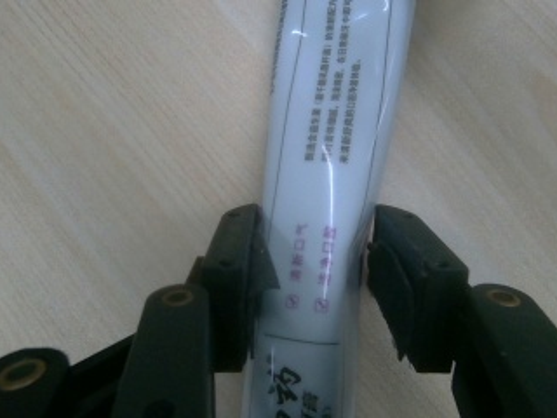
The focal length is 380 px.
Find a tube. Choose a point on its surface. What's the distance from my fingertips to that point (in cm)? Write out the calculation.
Where the fingertips would meet: pixel (311, 230), depth ≈ 11.2 cm
Tube: pixel (342, 39), depth ≈ 8.8 cm
Forward = object depth - fingertip depth = 8.8 - 11.2 = -2.4 cm
Right of the fingertips ≈ 0.5 cm
Down from the fingertips ≈ -4.6 cm
Straight-line distance = sqrt(forward^2 + right^2 + down^2) = sqrt((-2.4)^2 + 0.5^2 + (-4.6)^2) = 5.2 cm
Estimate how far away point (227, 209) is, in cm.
12.2
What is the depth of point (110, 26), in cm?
12.6
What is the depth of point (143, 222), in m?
0.121
